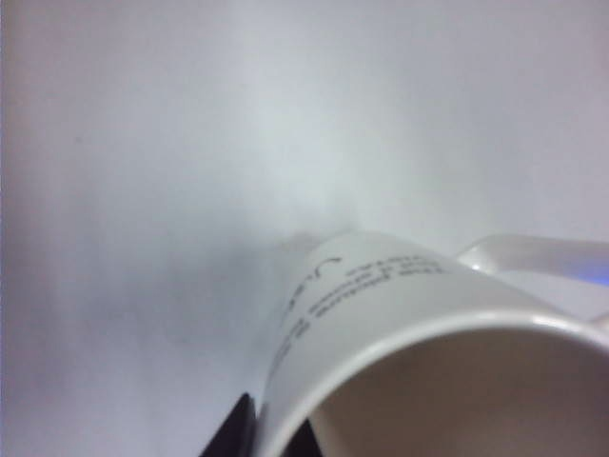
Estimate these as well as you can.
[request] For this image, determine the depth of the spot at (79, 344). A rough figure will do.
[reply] roughly 19 centimetres
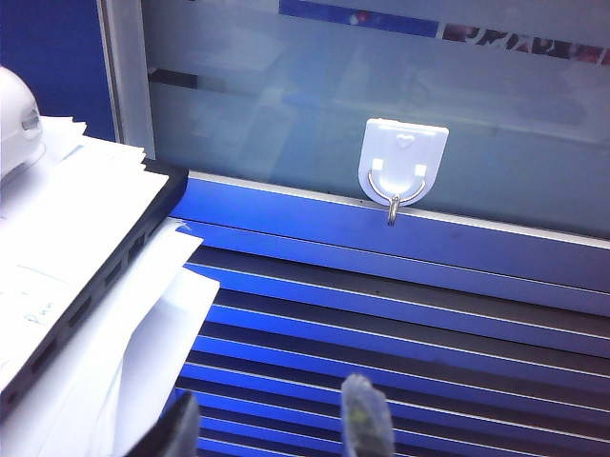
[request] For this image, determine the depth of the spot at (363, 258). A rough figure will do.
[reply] roughly 41 centimetres
